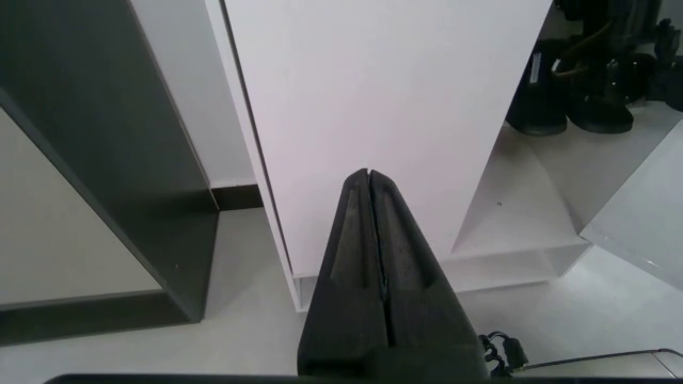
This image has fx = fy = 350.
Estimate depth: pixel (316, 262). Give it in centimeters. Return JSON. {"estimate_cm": 45}
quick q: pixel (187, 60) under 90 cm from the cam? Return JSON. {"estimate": true}
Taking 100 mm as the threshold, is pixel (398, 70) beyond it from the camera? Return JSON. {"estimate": true}
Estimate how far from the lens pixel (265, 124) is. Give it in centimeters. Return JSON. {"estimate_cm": 28}
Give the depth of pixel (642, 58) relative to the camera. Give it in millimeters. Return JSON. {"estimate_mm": 348}
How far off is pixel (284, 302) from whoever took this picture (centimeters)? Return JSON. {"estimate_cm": 58}
